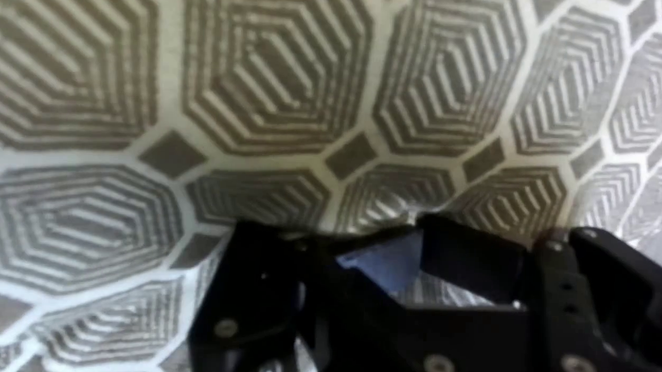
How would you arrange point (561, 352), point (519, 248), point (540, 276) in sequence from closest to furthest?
point (561, 352) < point (540, 276) < point (519, 248)

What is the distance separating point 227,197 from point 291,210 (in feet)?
0.061

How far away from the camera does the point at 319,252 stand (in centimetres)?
10.6

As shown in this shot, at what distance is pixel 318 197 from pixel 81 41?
0.066 meters

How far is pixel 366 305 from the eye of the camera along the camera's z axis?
0.085 metres

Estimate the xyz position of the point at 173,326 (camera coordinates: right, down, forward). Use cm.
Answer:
(-4.6, 4.1, 11.3)

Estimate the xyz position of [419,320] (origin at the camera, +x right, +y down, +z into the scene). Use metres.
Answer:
(0.019, 0.028, 0.081)

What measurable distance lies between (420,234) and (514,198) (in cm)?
3.8

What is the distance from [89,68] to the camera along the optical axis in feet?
0.262

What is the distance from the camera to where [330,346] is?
0.083m

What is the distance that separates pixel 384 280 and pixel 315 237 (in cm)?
2.3

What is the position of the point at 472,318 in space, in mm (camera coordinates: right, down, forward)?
(31, 29, 85)

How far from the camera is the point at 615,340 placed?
0.102 meters

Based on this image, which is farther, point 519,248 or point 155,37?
point 519,248

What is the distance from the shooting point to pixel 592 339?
2.92 inches

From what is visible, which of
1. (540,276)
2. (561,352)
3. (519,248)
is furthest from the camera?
(519,248)

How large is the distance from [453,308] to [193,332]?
0.189 ft

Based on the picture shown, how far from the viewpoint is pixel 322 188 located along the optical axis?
0.112 meters

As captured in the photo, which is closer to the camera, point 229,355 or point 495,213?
point 229,355

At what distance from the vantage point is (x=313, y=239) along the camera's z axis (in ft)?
0.374

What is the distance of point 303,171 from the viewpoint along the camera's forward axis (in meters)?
0.108

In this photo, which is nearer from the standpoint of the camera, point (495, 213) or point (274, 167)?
point (274, 167)
